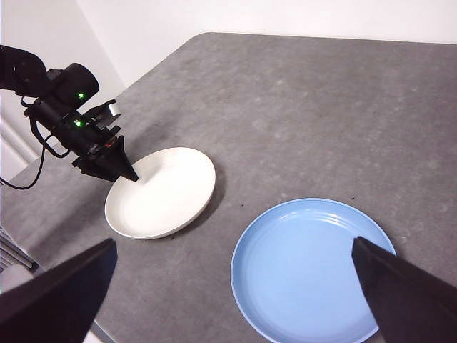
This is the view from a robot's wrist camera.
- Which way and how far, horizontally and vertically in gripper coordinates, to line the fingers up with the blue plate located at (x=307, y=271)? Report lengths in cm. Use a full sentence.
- To center the blue plate located at (x=307, y=271) on the tool axis, the gripper moves 9.2 cm right and 19.5 cm down.
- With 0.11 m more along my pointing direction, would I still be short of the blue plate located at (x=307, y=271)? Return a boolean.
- true
